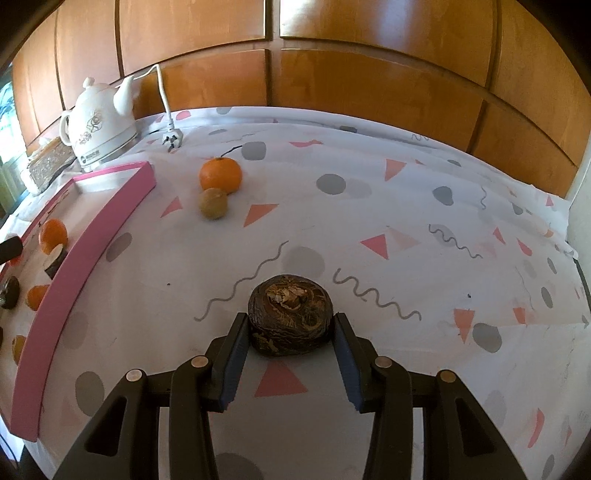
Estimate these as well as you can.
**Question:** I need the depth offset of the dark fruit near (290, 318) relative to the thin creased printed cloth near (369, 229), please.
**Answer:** -76 mm.

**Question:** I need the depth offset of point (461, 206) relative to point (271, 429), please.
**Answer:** 122 mm.

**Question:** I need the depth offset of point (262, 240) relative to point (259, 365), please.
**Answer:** 59 mm.

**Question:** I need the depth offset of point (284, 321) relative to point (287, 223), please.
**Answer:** -76 mm.

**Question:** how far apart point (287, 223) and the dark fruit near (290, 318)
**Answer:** 94 mm.

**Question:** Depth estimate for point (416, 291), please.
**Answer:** 143 mm.

